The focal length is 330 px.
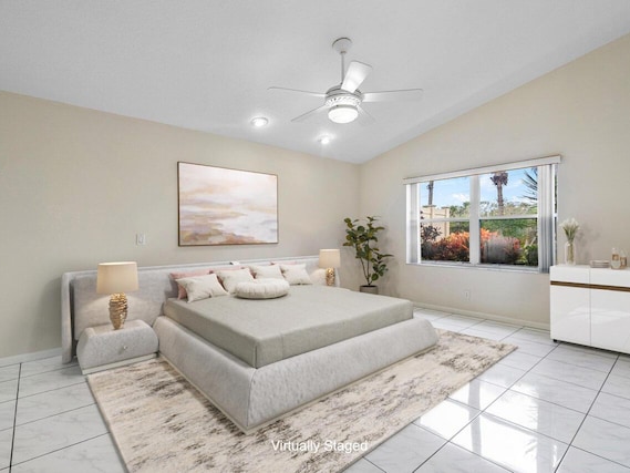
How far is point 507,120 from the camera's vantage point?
4.41 meters

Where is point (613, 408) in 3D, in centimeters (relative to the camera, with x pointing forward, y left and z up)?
(231, -212, -121)

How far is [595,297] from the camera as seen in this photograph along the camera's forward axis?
3.41 m

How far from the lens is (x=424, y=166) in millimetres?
5362

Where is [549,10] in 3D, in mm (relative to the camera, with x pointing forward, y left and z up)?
(2948, -2116, 2035)

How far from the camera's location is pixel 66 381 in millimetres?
2873

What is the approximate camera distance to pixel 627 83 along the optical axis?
11.6 ft

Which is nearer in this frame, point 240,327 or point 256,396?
point 256,396

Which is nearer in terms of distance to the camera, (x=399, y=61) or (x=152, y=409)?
(x=152, y=409)

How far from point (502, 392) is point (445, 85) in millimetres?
3373

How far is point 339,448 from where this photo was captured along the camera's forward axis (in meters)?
1.92

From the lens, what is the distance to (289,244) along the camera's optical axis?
5.36 meters

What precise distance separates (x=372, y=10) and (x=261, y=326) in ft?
8.85

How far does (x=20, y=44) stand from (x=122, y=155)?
1305 mm

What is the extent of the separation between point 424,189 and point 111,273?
4630 millimetres

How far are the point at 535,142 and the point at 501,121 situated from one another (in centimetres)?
55

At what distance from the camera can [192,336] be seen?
9.91ft

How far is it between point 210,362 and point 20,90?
318cm

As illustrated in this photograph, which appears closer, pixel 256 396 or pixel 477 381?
pixel 256 396

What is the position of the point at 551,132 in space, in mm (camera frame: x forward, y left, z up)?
(4055, -2939, 1290)

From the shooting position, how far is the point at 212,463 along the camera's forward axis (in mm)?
1800

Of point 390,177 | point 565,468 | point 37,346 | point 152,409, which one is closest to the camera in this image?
point 565,468

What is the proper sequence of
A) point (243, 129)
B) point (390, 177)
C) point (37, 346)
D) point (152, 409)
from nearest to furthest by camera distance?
1. point (152, 409)
2. point (37, 346)
3. point (243, 129)
4. point (390, 177)
